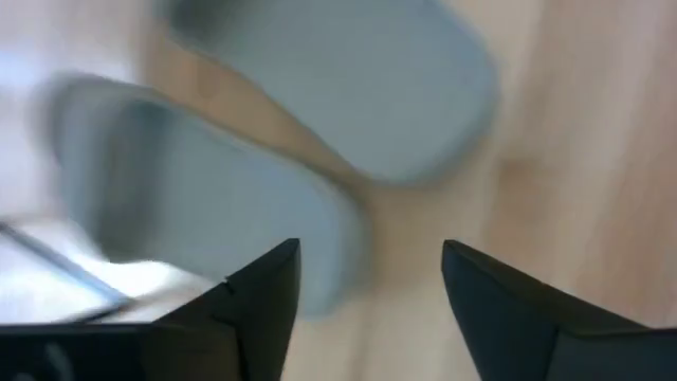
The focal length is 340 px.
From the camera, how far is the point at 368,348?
190 mm

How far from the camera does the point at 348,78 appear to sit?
18.6 cm

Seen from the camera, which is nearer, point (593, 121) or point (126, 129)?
point (593, 121)

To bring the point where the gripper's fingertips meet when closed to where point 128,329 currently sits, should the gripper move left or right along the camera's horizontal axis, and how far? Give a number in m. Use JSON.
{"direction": "left", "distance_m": 0.032}

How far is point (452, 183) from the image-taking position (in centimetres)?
16.8

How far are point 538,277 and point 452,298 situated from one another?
0.08 metres

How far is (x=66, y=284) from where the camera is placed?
297 mm

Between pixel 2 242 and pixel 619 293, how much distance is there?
1.608ft

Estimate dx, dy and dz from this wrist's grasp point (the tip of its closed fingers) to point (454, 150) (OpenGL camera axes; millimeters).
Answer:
(45, 40, -58)

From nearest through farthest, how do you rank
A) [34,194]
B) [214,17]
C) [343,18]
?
[343,18] → [214,17] → [34,194]

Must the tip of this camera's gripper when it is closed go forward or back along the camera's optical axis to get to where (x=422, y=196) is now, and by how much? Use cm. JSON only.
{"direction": "forward", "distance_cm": 6.5}

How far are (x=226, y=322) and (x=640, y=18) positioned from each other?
0.607 ft

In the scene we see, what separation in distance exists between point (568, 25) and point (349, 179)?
0.12 meters

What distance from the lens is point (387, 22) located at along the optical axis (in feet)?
0.58

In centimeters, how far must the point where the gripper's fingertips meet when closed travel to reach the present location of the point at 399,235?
7.4

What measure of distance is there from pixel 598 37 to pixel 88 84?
1.095 ft

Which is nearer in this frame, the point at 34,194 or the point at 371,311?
the point at 371,311

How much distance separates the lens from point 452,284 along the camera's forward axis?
0.10 metres

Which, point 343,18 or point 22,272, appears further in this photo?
point 22,272

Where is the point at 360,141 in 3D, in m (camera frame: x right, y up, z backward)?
(0.010, 0.028, -0.185)

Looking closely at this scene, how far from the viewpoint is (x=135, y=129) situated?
0.24m

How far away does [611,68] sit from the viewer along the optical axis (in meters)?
0.14

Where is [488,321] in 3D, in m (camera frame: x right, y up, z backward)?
(0.034, -0.029, -0.079)

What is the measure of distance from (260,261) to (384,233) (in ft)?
0.35

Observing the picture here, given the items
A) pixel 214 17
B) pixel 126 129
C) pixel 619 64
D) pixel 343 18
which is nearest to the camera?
pixel 619 64

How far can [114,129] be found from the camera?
0.832ft

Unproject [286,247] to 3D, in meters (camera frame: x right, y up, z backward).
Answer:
(-0.016, -0.015, -0.099)
